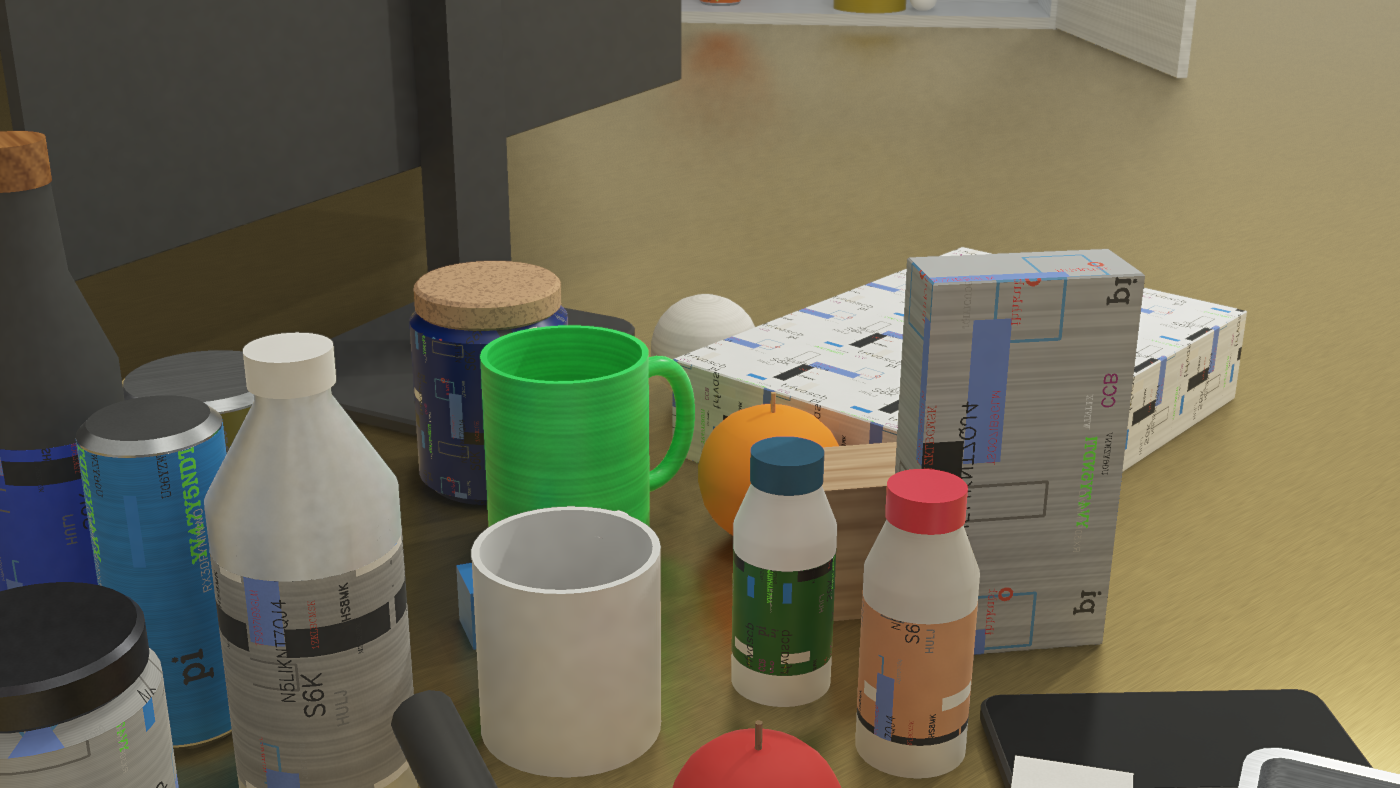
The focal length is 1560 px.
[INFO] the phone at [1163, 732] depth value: 0.62 meters.
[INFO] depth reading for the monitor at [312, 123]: 0.86 meters.
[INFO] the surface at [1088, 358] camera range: 0.65 meters.
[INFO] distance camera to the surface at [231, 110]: 0.81 meters.
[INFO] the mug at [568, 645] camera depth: 0.58 meters.
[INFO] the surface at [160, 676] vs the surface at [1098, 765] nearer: The surface at [160, 676].
